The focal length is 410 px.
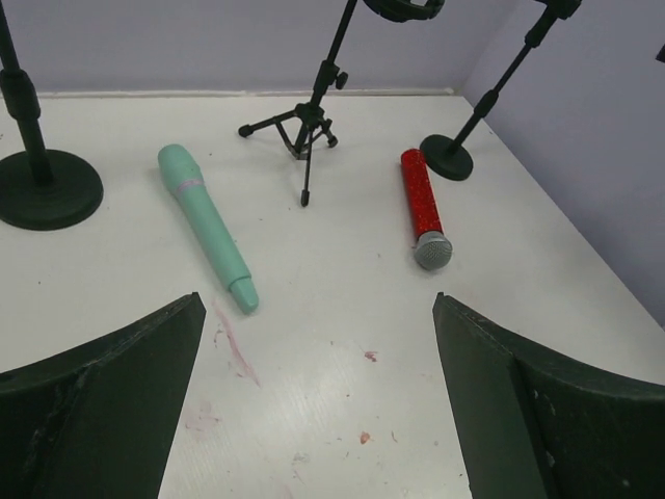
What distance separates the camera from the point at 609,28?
0.722 metres

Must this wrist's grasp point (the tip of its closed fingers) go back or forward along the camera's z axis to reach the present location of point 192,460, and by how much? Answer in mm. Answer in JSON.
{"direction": "forward", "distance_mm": 212}

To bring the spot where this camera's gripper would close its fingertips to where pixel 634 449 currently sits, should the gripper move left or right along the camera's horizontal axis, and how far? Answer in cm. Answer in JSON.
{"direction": "right", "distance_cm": 4.6}

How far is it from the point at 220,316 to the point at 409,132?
1.734 ft

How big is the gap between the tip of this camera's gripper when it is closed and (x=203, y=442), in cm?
29.4

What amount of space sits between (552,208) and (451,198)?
25.2 cm

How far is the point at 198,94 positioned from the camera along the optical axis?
639mm

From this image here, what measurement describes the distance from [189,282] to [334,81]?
11.86 inches

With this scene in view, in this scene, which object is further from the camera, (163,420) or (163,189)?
(163,189)

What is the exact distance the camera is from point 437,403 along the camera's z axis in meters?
0.478

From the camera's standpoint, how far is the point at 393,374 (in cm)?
47.9

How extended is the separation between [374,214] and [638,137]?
1.700ft

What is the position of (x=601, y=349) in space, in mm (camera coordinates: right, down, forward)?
(415, 149, 628)

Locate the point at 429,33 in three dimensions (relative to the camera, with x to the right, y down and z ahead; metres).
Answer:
(0.186, -0.435, 0.797)

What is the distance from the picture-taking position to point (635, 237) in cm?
76.0

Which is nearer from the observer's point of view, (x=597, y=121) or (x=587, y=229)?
(x=597, y=121)

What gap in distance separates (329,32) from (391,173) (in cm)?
25.8

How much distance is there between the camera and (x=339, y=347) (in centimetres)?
47.5

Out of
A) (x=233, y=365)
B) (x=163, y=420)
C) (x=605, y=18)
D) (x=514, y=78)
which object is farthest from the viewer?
(x=514, y=78)

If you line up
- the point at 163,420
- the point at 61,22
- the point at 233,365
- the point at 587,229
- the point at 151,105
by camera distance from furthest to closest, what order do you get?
the point at 587,229, the point at 151,105, the point at 61,22, the point at 233,365, the point at 163,420

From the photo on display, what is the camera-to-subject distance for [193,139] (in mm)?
580

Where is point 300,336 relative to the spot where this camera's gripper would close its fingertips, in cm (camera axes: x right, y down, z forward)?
(-3.3, 7.5, 31.6)

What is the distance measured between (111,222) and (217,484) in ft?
0.994

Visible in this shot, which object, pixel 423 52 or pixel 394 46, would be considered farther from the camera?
pixel 423 52

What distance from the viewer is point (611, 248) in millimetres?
799

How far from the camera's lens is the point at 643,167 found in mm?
726

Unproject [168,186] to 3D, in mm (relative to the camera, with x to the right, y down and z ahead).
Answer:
(-204, -83, 497)
